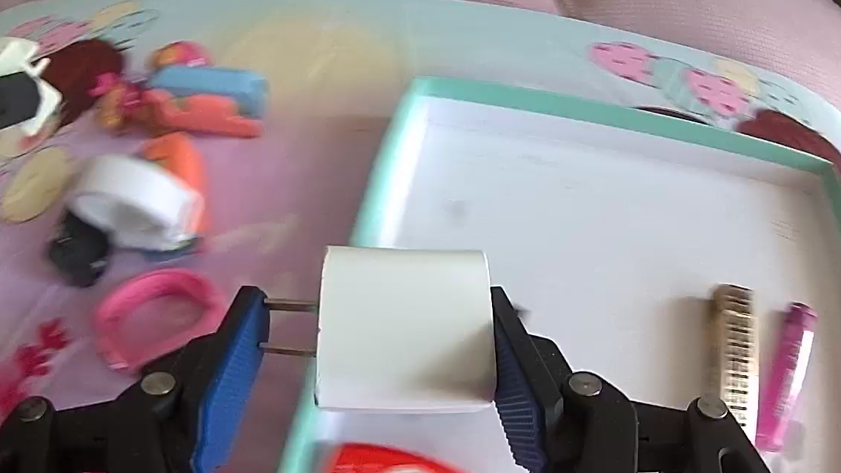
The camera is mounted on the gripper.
Relative to the blue-and-orange toy, does the white plug adapter belong to the foreground or the background of the shot?
the foreground
Starting above the white plug adapter, does the gripper need to move left in the image to reach the white tape roll?
yes
Assuming the white plug adapter and the blue-and-orange toy were identical in real size, which would cover fewer pixels, the blue-and-orange toy or the white plug adapter?
the blue-and-orange toy
After a horizontal flip (left swapped with right), which half of the image would the pink wristband be in, left or right?
right
If I'm facing the camera, should I look to my right or left of the black toy car to find the blue-and-orange toy?
left
If something struck the black toy car on its left as seen in the photo, would the black toy car move toward the middle or the edge of the frame?
the middle
